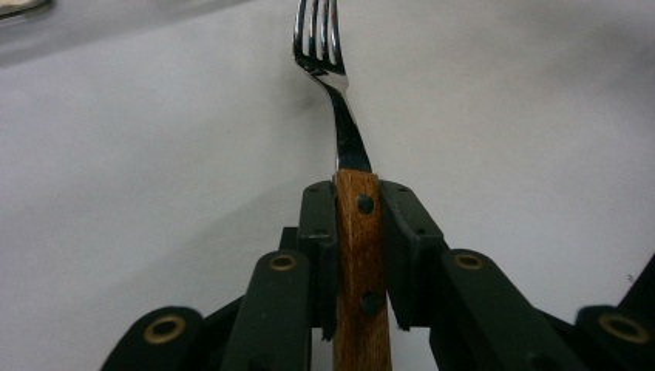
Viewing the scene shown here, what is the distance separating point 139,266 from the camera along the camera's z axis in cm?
11.1

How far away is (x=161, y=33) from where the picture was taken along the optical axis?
0.16 meters

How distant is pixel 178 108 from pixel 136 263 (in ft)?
0.21

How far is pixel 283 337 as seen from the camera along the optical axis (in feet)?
0.16

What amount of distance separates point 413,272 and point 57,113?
5.73 inches

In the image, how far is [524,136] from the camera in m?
0.17

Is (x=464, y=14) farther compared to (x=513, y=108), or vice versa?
(x=464, y=14)

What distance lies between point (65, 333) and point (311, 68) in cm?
12.0

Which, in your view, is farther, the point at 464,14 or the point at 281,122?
the point at 464,14

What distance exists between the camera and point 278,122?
0.482 ft

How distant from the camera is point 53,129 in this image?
0.417ft

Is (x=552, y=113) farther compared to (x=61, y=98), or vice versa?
(x=552, y=113)

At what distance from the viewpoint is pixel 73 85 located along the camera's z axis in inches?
5.40

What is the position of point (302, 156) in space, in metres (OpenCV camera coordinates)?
(-0.011, -0.012, 0.141)

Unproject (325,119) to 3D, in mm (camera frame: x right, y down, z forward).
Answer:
(-1, -30, 152)

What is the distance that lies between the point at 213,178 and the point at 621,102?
0.763ft

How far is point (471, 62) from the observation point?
0.19 m

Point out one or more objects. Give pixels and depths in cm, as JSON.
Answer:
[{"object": "fork", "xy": [348, 147], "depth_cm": 9.5}]
